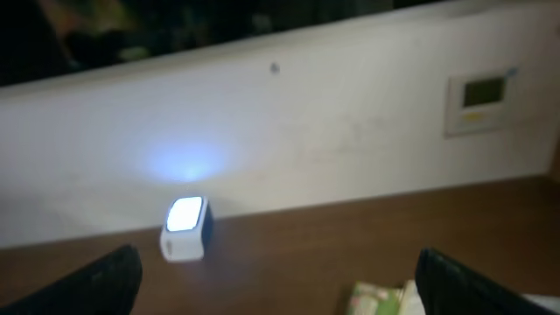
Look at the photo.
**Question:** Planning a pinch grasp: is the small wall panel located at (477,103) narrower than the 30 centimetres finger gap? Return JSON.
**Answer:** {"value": true}

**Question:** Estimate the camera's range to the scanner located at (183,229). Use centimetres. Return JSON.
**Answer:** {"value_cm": 58.6}

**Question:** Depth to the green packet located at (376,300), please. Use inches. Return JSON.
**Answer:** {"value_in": 15.0}

